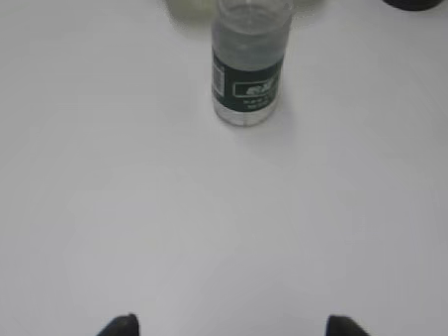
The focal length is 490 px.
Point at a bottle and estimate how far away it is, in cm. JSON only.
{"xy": [251, 29], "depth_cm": 34.0}
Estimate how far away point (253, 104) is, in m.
0.407
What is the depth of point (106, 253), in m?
0.389
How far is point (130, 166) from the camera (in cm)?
42.1
